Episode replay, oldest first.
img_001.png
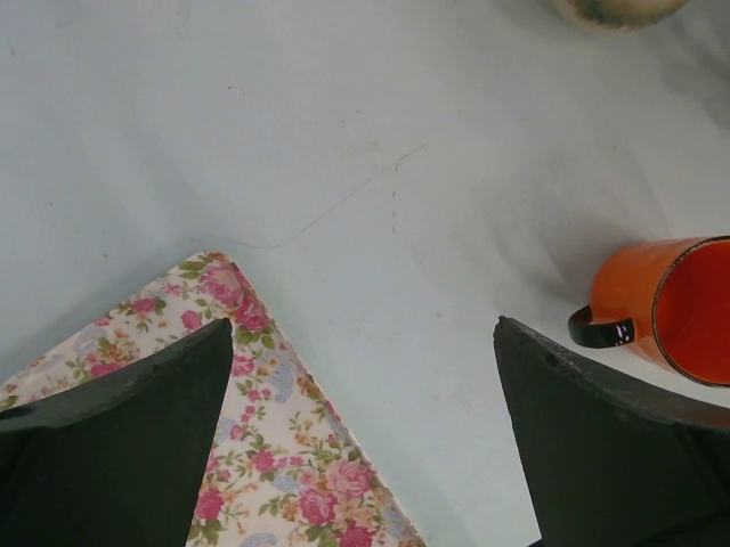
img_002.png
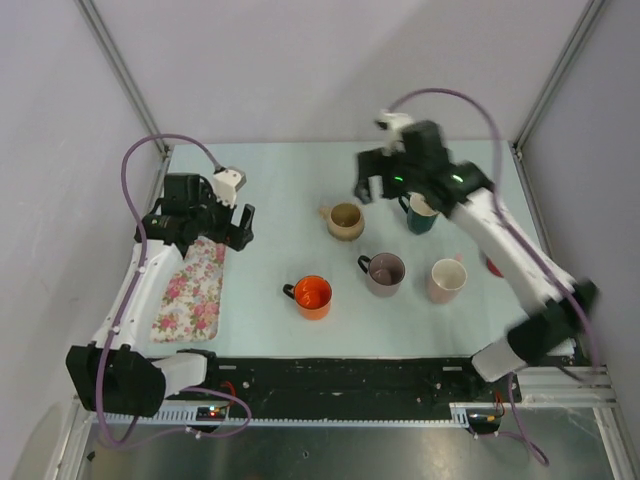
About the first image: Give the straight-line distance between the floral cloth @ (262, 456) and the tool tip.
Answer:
Distance from the claw tips to the floral cloth @ (262, 456) is estimated at 23.8 cm.
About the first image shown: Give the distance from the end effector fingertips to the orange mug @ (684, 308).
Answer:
From the fingertips, the distance to the orange mug @ (684, 308) comes to 29.6 cm.
